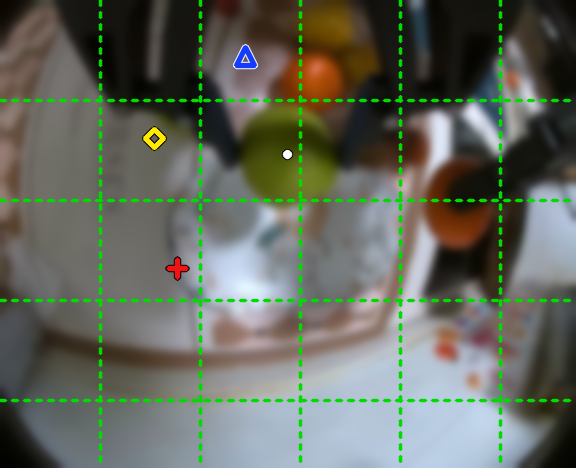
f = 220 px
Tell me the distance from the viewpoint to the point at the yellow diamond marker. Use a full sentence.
The point at the yellow diamond marker lies at roughly 6.8 in from the camera.
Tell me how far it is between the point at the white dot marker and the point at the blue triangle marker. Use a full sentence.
The point at the white dot marker and the point at the blue triangle marker sit about 6.9 in from each other.
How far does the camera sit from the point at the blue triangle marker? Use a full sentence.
The point at the blue triangle marker has a depth from the camera of 7.2 in.
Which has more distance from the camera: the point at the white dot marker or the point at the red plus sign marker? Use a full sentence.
Out of the point at the red plus sign marker and the point at the white dot marker, the one further from the camera is the point at the red plus sign marker.
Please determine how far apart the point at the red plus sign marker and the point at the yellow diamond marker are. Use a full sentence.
Measured in 3D, the distance from the point at the red plus sign marker to the point at the yellow diamond marker is 4.9 in.
